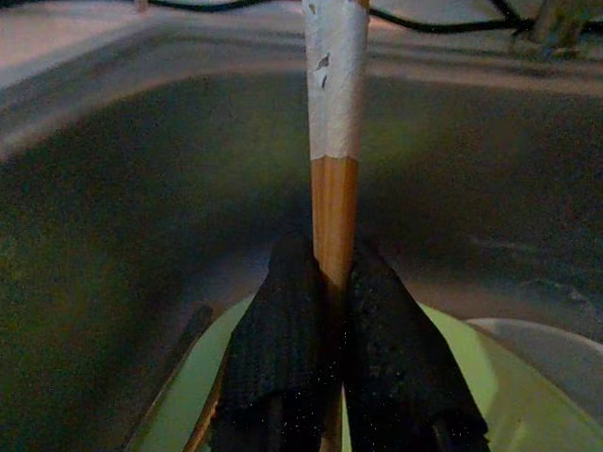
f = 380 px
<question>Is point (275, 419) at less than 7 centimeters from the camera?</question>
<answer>yep</answer>
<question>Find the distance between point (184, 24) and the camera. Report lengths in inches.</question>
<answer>about 10.5 inches</answer>
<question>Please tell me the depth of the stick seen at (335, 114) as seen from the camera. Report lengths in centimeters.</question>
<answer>about 7.8 centimeters</answer>
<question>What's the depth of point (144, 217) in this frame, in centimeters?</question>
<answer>about 21.8 centimeters</answer>
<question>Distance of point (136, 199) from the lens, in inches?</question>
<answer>about 8.1 inches</answer>
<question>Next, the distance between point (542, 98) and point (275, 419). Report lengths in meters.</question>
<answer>about 0.237 meters</answer>
